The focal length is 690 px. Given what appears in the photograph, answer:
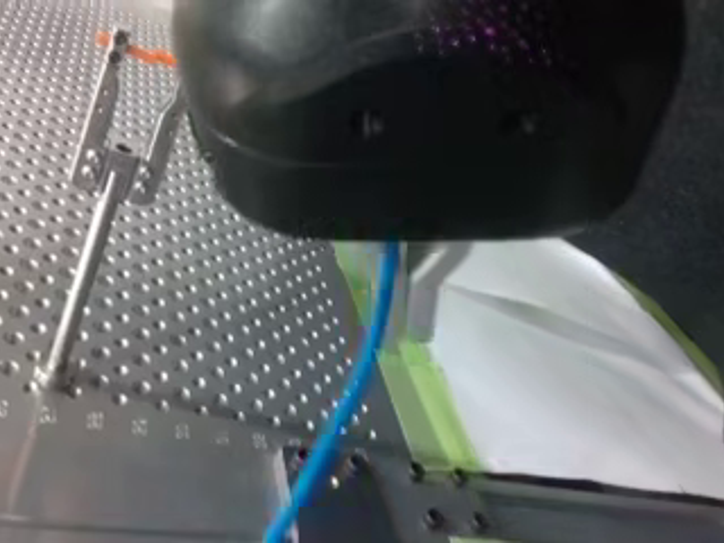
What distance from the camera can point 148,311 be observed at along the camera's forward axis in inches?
15.21

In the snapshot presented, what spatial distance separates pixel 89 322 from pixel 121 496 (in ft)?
0.36

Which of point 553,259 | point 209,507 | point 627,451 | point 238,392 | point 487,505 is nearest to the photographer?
point 209,507

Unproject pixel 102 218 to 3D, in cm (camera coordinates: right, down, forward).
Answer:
(-10.4, -2.1, 27.5)

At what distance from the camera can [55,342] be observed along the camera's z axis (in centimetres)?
30.7

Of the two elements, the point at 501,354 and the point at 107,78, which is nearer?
the point at 107,78

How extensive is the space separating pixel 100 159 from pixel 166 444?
0.14 m

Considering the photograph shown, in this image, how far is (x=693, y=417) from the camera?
617mm

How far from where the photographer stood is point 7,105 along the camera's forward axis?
496mm

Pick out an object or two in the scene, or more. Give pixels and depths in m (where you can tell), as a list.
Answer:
- blue cable (363, 374)
- thin post (78, 295): 0.293 m

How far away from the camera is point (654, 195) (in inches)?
31.80

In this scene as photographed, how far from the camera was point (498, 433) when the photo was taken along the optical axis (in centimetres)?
44.9

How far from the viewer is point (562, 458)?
462 millimetres

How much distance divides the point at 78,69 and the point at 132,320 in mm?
324

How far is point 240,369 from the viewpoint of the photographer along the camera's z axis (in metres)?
0.38

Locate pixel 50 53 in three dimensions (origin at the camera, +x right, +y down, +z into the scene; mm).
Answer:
(-269, -189, 599)

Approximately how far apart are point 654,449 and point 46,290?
449 millimetres

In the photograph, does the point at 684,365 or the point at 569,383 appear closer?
the point at 569,383
